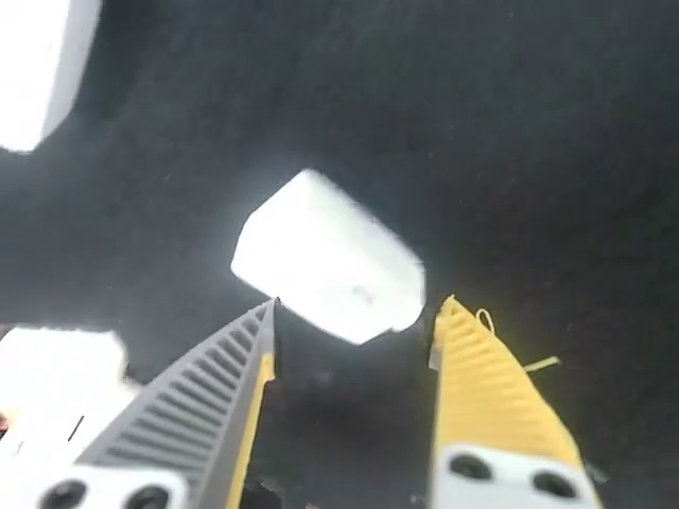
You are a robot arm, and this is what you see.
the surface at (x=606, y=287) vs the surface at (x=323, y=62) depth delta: 0.03 metres.
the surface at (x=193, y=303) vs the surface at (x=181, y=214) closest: The surface at (x=181, y=214).
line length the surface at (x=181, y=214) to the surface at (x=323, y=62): 0.07 metres.
